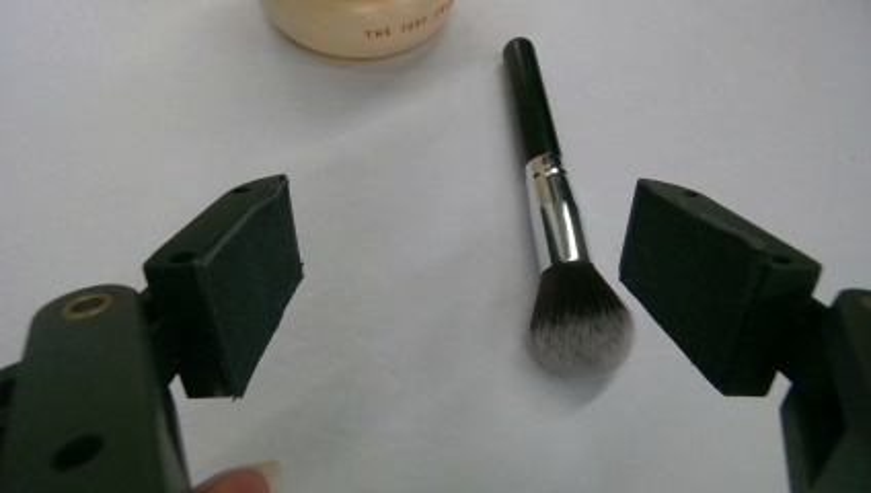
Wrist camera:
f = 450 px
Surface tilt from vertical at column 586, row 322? 78 degrees
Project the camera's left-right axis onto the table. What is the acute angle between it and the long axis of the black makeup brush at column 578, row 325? 87 degrees
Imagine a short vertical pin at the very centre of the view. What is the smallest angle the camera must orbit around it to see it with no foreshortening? 62 degrees
